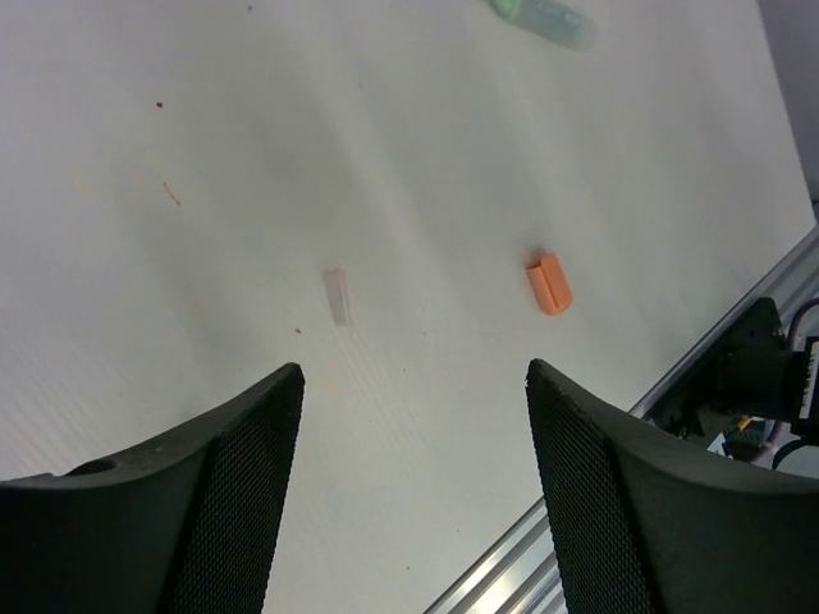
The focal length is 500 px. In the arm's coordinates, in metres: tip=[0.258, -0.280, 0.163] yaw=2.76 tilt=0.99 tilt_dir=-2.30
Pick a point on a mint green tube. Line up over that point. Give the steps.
Mint green tube: pixel (550, 19)
Spot straight below the gripper: (289, 347)
Offset right in the image ≈ 0.180 m
Offset up in the image ≈ 0.231 m
Image right, in the arm's axes = (cos(yaw), sin(yaw)) = (cos(2.76), sin(2.76)) = (-0.928, 0.372)
Image up, in the arm's axes = (-sin(yaw), cos(yaw)) = (-0.372, -0.928)
Move = offset right * image right + offset up * image up = 0.180 * (-0.928, 0.372) + 0.231 * (-0.372, -0.928) = (-0.253, -0.147) m
Goal = tip + move = (0.258, -0.280) + (-0.253, -0.147) = (0.005, -0.427) m
Length of the move = sqrt((-0.253)^2 + (-0.147)^2) = 0.293 m
Lined up to begin with (within 0.02 m)? 0.293 >= 0.02, so no
